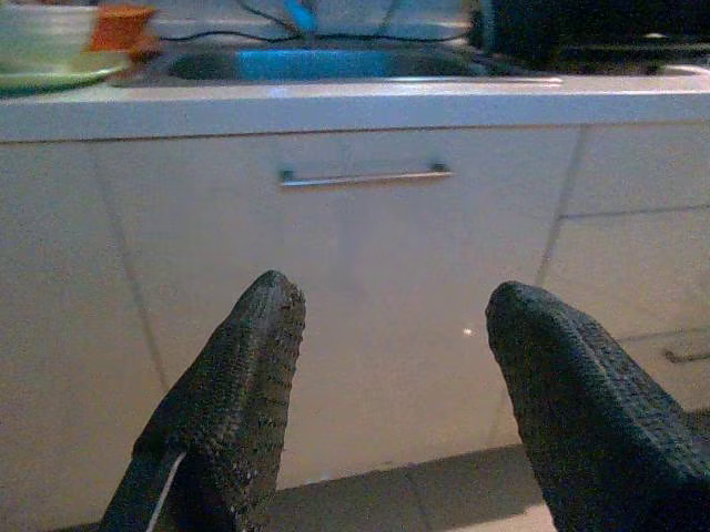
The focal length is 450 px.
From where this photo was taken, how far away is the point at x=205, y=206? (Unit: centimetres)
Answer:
about 49.8 centimeters
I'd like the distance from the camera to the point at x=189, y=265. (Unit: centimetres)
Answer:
about 53.4 centimeters
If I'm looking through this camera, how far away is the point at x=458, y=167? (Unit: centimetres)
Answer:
about 54.1 centimeters
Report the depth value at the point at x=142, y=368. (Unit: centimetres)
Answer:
about 60.4 centimeters
